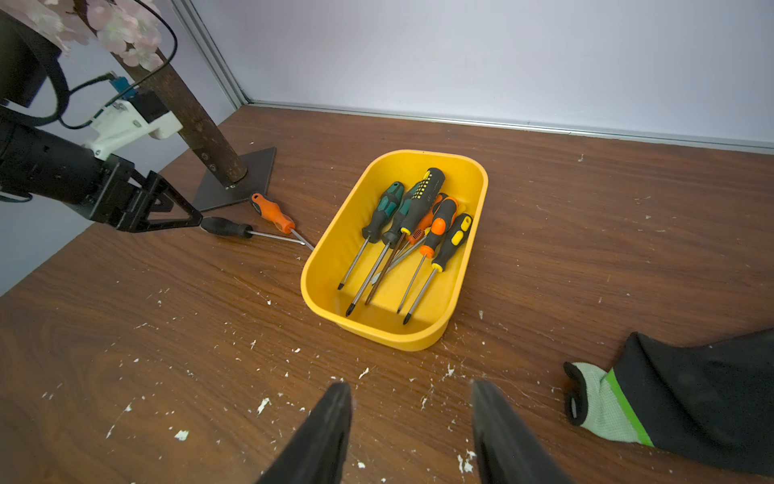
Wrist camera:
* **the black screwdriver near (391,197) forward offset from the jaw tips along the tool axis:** 12.5 inches.
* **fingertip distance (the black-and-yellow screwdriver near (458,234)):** 10.6 inches.
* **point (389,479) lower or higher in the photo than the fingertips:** Lower.
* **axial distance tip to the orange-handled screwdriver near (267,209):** 13.9 inches.
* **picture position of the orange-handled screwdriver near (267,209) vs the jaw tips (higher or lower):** Higher.
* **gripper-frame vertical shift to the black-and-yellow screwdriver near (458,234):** 2.2 inches down.
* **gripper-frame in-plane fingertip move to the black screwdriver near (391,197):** 0.8 inches to the left; 1.2 inches down.
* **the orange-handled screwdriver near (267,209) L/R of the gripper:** Left.
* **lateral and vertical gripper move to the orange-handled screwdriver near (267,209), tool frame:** 8.8 inches to the left; 2.4 inches down.
